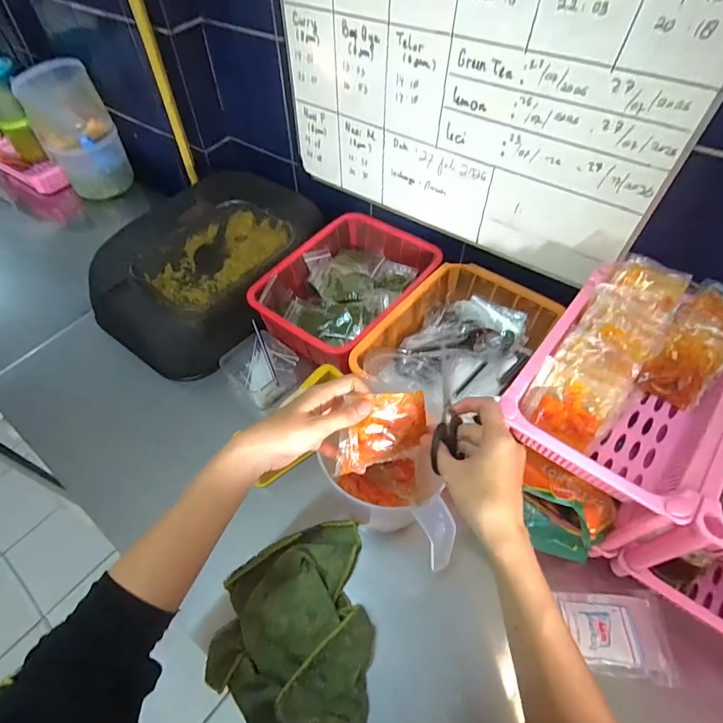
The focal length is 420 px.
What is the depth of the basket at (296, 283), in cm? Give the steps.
Edges: (390, 224), (285, 344)
True span ≈ 28.9 cm
Span in pixels = √((390 - 285)² + (344 - 224)²) = 159 px
Distance from the camera = focal length × true span / span in pixels = 420 × 28.9 / 159 = 76.3 cm
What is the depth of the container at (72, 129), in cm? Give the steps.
Edges: (40, 63), (112, 198)
True span ≈ 37.0 cm
Span in pixels = √((112 - 40)² + (198 - 63)²) = 153 px
Distance from the camera = focal length × true span / span in pixels = 420 × 37.0 / 153 = 101.6 cm
